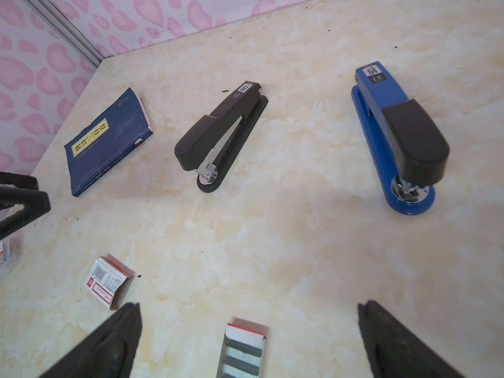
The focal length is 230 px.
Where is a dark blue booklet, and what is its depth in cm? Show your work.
Location: (110, 141)
Opposite edges: (69, 171), (143, 108)
Size in the image = sqrt((143 - 69)^2 + (171 - 108)^2) = 97 px
Real size: about 18.7 cm
Distance = focal length * real size / size in the image = 230 * 18.7 / 97 = 44.3 cm
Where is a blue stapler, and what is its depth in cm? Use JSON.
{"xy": [400, 137], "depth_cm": 16.9}
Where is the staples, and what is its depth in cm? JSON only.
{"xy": [241, 357], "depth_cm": 20.7}
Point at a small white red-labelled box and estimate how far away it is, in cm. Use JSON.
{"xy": [108, 284], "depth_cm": 28.9}
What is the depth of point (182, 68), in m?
0.458
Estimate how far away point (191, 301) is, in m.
0.249
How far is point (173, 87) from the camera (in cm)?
44.1
